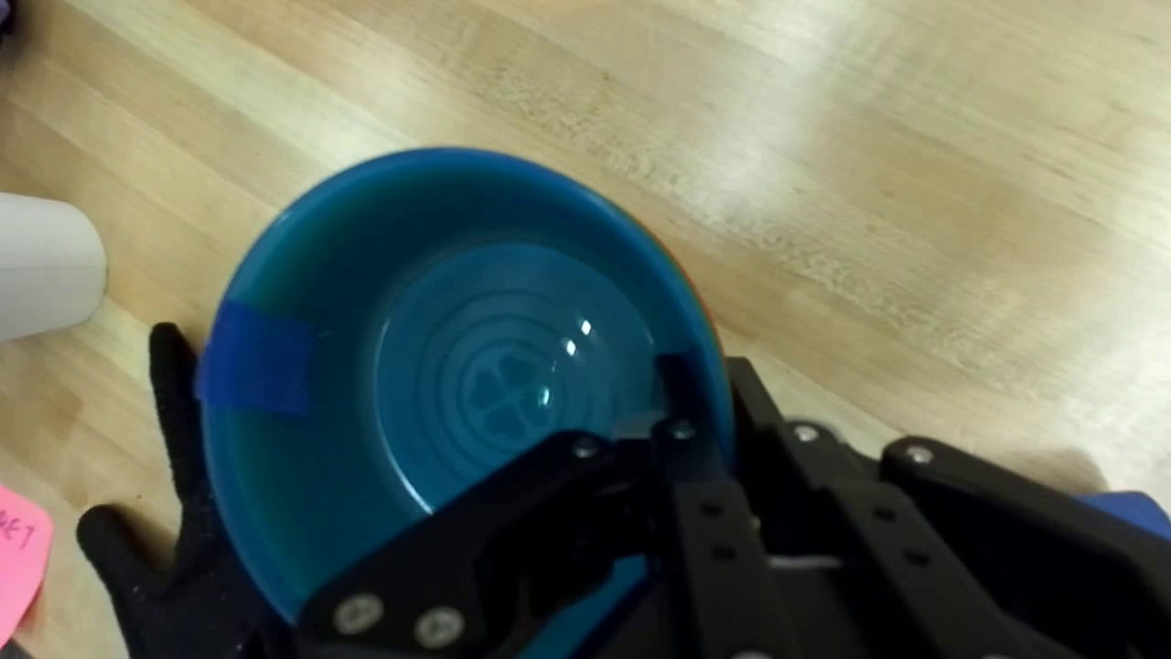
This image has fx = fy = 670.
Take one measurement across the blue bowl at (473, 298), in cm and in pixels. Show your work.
Real size ≈ 12.3 cm
Edges: (204, 436), (676, 264)
Size in pixels = √((676 − 204)² + (436 − 264)²) = 502 px
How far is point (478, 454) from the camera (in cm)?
19.8
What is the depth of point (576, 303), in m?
0.184
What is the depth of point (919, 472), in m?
0.114
